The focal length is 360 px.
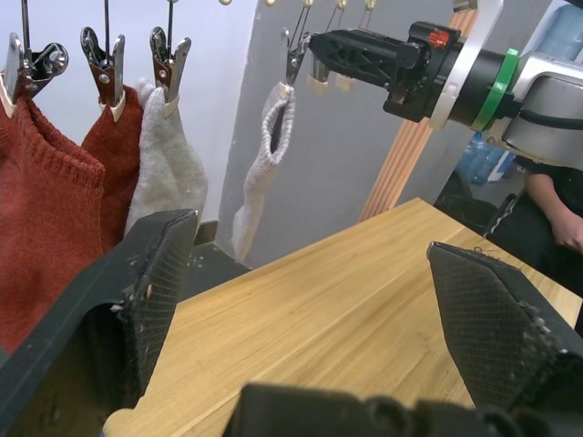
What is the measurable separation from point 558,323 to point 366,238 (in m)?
0.44

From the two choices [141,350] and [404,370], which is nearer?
[141,350]

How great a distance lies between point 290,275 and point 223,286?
75 millimetres

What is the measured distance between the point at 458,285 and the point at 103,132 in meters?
0.22

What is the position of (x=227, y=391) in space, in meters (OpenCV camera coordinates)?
(-0.046, 0.128, 0.277)

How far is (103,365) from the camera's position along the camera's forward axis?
0.215 feet

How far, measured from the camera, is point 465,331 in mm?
86

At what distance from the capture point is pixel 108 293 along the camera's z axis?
6.3 cm

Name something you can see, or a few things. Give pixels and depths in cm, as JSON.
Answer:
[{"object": "seated person", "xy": [557, 205], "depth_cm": 91.4}]

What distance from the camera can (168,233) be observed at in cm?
7.9

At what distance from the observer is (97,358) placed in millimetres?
63

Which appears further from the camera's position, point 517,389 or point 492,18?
point 492,18

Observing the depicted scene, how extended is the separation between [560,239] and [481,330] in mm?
1056

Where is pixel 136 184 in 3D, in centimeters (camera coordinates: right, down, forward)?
(-10.8, -2.7, 26.0)

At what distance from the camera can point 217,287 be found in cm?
37.4

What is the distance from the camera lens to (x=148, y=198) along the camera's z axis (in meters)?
0.26

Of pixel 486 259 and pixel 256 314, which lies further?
pixel 256 314

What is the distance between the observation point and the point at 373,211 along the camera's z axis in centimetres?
66.5
